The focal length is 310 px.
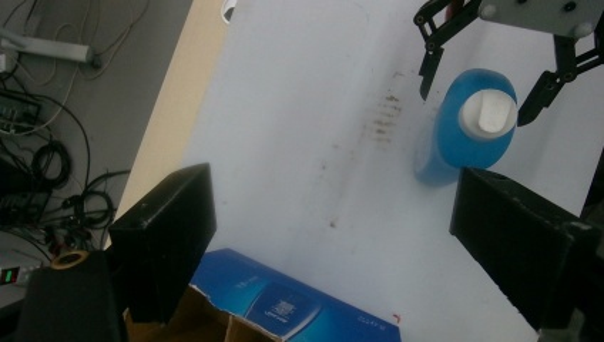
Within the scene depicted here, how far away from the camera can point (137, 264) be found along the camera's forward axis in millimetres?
68

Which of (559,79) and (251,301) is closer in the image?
(559,79)

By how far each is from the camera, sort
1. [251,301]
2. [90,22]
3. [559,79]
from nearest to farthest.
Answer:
[559,79]
[251,301]
[90,22]

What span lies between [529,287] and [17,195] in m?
1.825

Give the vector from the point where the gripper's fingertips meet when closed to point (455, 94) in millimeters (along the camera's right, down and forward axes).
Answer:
(104, -65, 116)

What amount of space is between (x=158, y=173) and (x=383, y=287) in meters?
0.377

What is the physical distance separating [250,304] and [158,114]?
0.363 metres

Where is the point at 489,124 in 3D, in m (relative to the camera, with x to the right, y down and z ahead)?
(0.120, -0.030, 0.197)

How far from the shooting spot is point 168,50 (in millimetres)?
1307

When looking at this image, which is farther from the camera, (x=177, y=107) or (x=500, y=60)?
(x=177, y=107)

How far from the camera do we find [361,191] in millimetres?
400

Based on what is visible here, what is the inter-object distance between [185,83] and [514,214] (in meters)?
0.513

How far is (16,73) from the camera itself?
1.487 metres

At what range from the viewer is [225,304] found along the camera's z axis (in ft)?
0.871

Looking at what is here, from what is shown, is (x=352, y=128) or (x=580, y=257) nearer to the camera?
(x=580, y=257)

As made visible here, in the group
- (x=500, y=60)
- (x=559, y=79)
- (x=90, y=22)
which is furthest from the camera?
(x=90, y=22)

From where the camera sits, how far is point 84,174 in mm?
1348

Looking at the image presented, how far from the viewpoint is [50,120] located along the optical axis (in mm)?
1414

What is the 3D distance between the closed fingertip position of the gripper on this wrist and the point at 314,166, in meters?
0.304

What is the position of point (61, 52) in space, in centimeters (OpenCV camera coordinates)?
(-104.9, -52.2, 133.7)

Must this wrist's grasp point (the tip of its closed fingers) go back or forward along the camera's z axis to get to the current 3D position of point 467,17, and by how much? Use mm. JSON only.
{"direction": "forward", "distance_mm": 112}

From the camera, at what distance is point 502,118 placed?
0.643 ft

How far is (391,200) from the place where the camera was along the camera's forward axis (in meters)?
0.391

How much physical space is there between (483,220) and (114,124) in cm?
153.7

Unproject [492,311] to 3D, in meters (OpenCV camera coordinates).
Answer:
(0.219, 0.162, 0.355)

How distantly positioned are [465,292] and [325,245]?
173 mm

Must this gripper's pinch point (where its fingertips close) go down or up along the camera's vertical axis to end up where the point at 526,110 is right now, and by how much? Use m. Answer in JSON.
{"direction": "up", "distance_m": 0.057}
